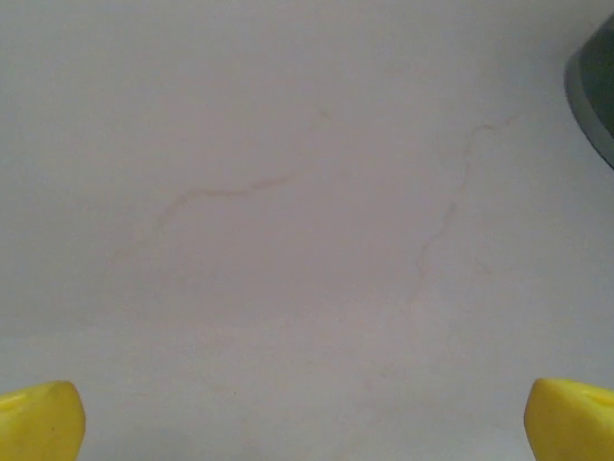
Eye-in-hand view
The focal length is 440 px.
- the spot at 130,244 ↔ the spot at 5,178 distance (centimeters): 7.6
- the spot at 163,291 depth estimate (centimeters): 23.5
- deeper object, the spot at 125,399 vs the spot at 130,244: spot at 130,244
